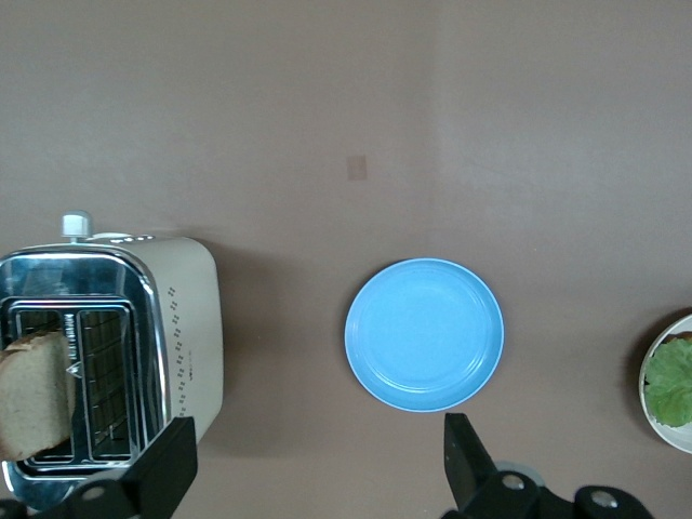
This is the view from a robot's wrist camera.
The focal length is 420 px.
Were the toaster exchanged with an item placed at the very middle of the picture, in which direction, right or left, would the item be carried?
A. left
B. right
A. left
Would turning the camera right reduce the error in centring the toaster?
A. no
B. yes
A. no
